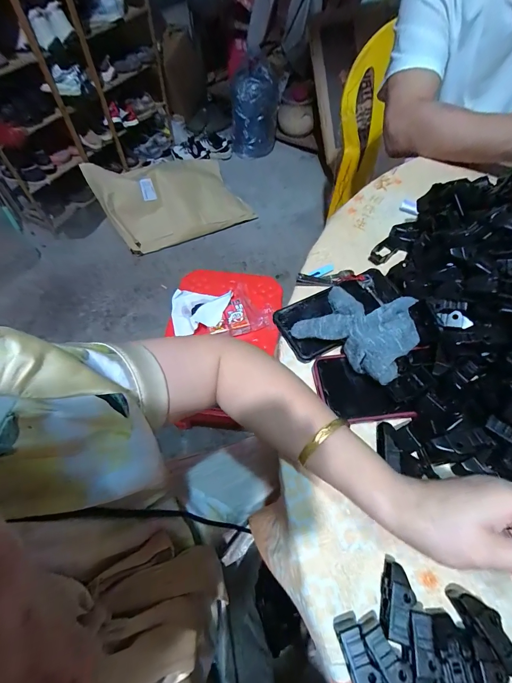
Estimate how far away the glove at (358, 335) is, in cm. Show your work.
Edge pixels: (298, 321), (397, 377)
Real size ≈ 12.8 cm
Size in pixels = √((397 - 298)² + (377 - 321)²) = 114 px
Focal length ≈ 310 px
Depth = focal length · real size / size in pixels = 310 · 12.8 / 114 = 34.8 cm
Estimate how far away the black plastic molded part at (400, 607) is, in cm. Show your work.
Edge pixels: (397, 563), (394, 642)
Real size ≈ 6.2 cm
Size in pixels = √((397 - 394)² + (642 - 563)²) = 79 px
Depth = focal length · real size / size in pixels = 310 · 6.2 / 79 = 24.3 cm
